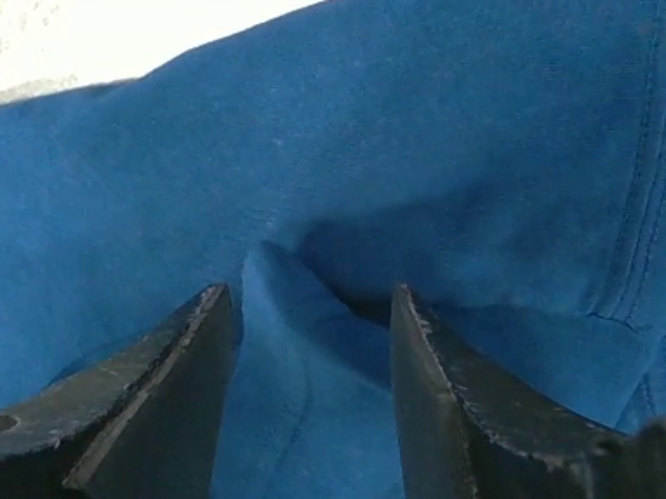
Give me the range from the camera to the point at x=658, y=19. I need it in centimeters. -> 12.9cm
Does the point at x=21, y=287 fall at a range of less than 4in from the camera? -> no
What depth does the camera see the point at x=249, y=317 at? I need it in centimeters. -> 19.0cm
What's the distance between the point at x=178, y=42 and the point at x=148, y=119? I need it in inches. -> 0.9in
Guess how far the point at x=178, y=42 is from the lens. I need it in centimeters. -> 18.6cm
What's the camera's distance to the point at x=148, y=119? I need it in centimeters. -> 18.0cm
